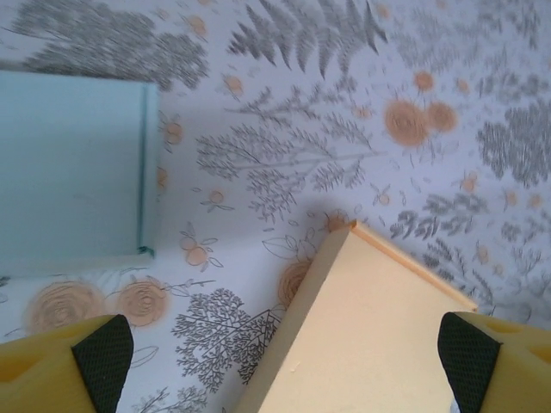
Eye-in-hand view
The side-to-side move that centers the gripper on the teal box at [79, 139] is 108 mm to the left.
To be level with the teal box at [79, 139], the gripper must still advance 105 mm.
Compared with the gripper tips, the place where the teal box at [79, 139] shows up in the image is higher.
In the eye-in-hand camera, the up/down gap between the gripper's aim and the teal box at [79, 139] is 27 mm up.
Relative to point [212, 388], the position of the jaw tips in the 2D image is higher.
